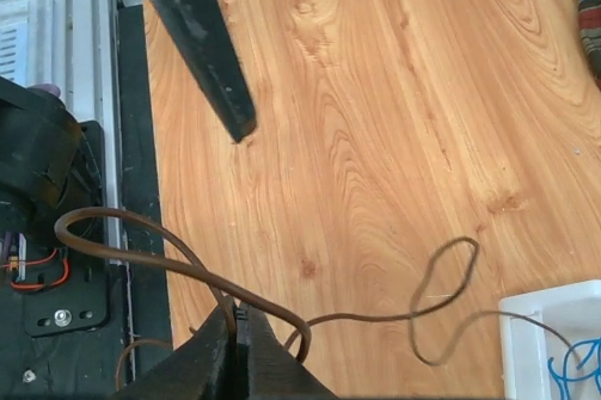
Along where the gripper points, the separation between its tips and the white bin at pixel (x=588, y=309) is 3.8 in.
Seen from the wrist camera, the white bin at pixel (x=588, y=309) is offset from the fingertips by 8.4 in to the right.
